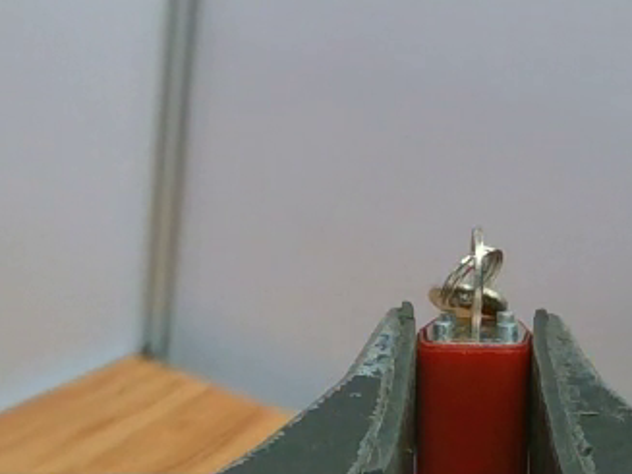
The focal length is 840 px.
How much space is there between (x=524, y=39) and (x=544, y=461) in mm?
740

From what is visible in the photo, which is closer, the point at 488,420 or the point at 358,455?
the point at 358,455

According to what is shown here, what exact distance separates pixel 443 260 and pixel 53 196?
1.348 ft

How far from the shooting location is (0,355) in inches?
36.71

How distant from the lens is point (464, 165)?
854mm

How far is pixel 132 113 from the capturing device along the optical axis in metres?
1.00

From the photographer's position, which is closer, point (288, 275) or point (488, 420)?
point (488, 420)

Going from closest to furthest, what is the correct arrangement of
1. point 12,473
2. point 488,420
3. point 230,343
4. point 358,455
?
point 358,455
point 488,420
point 12,473
point 230,343

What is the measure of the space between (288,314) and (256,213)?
124 millimetres

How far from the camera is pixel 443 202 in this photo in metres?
0.88

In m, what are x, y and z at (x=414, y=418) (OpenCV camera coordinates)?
(0.015, 0.028, 0.129)

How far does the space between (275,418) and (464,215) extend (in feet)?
1.03

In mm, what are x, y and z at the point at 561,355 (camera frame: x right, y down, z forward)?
(36, 17, 118)

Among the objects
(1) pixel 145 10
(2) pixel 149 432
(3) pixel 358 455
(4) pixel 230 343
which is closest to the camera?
(3) pixel 358 455

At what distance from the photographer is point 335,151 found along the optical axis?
36.90 inches

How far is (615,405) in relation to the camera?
9.7 cm

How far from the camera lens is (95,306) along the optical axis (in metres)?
1.03

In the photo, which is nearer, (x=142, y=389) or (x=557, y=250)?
(x=557, y=250)

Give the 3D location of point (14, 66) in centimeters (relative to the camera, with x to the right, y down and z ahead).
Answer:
(-27.7, -16.1, 85.8)

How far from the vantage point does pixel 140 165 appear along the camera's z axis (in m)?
1.03

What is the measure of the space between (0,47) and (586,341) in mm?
624

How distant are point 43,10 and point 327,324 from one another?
0.43m

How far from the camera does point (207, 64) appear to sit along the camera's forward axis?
39.70 inches
